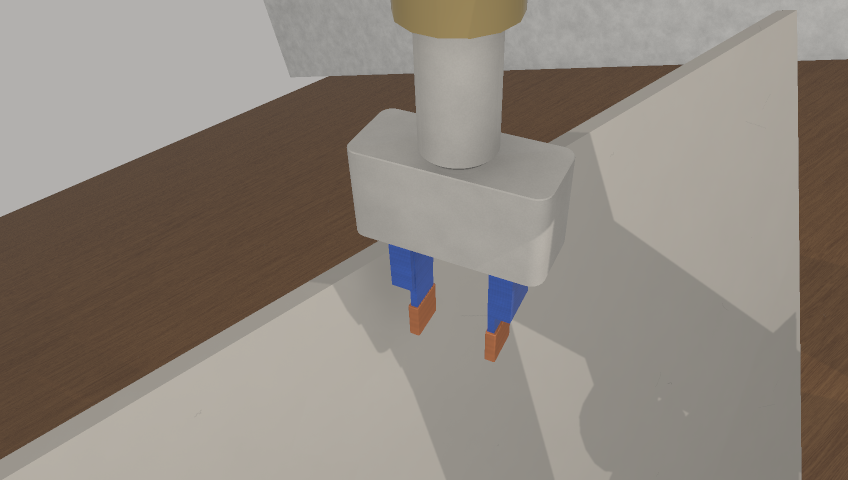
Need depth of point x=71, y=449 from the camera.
About 37.8 cm from the camera.
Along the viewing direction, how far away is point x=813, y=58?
Roughly 279.7 cm.
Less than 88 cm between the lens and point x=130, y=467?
yes
